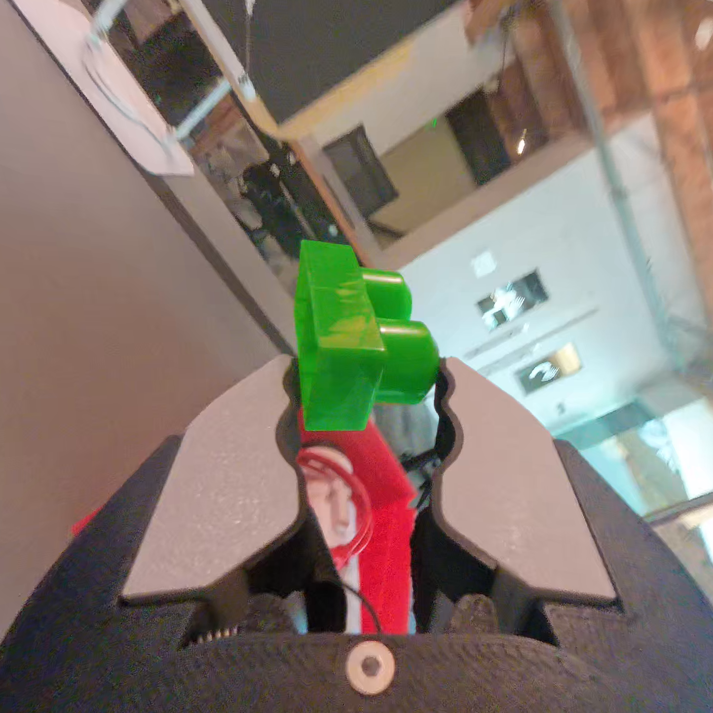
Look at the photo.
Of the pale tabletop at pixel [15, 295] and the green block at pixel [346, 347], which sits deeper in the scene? My answer is the pale tabletop.
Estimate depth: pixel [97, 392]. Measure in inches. About 11.9 inches from the camera.
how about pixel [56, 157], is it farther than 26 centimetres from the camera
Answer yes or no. yes
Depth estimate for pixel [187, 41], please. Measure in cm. Maybe 193.4 centimetres.
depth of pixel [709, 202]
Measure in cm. About 376.5 centimetres from the camera.
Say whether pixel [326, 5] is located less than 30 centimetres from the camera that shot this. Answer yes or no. no
